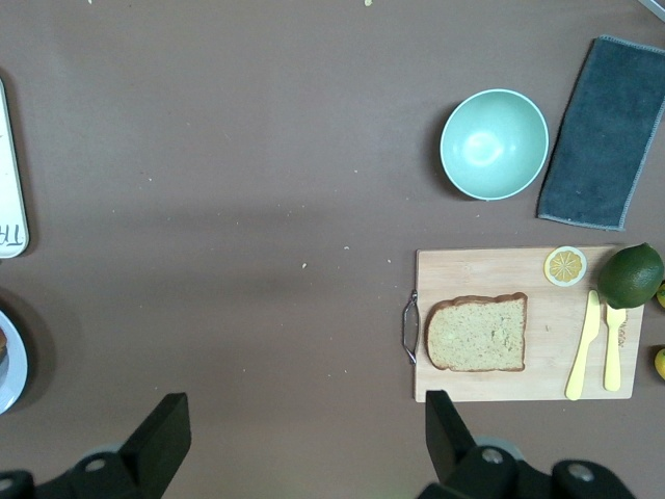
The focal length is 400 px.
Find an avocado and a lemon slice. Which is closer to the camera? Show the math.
Avocado: pixel (630, 274), depth ≈ 50.8 cm
Lemon slice: pixel (565, 266), depth ≈ 56.2 cm
Depths: 50.8 < 56.2
Answer: avocado
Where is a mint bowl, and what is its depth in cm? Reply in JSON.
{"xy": [495, 143], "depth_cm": 53.1}
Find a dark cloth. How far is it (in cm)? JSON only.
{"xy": [608, 130], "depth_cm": 53.3}
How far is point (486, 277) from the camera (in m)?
0.571
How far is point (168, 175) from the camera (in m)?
0.558
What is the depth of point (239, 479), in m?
0.659
